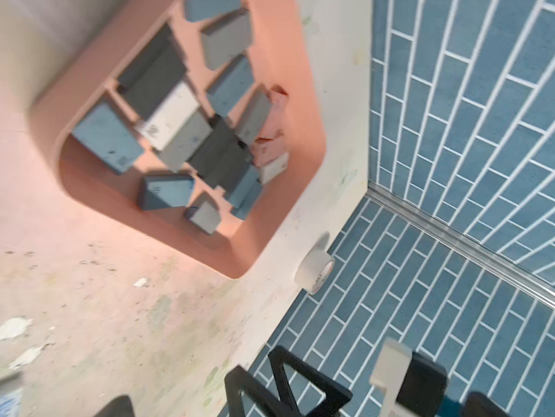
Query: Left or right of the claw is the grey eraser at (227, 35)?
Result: left
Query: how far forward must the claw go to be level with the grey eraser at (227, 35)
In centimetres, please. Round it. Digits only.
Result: 21
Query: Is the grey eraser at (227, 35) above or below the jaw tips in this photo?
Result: above
